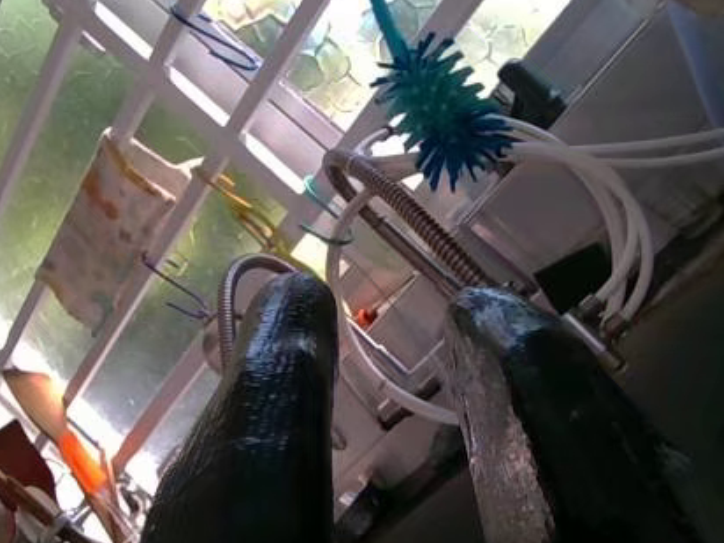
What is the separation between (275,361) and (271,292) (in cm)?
2.3

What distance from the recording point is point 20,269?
0.874 metres

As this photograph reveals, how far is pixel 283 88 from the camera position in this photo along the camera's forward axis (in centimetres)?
69.4

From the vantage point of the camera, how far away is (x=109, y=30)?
68.3 centimetres

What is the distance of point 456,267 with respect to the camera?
0.400 m

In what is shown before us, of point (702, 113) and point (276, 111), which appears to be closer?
point (702, 113)

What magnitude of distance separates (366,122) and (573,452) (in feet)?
1.874

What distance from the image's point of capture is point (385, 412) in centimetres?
61.7

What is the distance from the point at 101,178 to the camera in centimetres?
72.0

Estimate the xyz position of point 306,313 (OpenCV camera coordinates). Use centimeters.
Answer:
(-0.7, 0.5, 9.0)

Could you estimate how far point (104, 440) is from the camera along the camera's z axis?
2.877 ft

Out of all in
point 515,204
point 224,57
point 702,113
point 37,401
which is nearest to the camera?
point 702,113

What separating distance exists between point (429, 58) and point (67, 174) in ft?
1.790

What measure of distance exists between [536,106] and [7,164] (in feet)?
1.927

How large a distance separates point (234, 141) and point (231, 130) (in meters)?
0.011

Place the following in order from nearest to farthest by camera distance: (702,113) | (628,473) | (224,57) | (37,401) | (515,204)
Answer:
(628,473) → (702,113) → (515,204) → (224,57) → (37,401)

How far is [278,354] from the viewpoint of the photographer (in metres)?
0.078

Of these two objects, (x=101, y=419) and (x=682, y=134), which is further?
(x=101, y=419)

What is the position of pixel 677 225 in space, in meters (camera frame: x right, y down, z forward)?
(0.219, -0.032, 0.499)

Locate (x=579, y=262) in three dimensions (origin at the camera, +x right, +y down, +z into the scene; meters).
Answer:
(0.165, -0.007, 0.546)

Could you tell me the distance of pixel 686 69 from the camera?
1.628ft

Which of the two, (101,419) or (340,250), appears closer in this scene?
(340,250)

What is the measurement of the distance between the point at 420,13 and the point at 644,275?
1.208 ft
